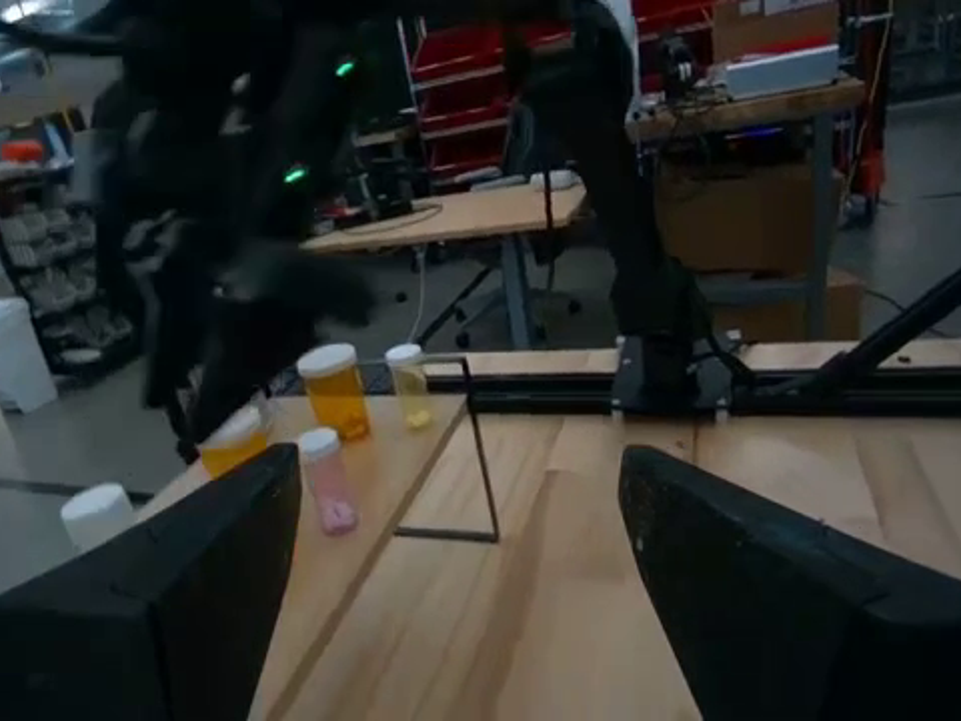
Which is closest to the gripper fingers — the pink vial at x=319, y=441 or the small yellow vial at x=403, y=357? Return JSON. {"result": "pink vial"}
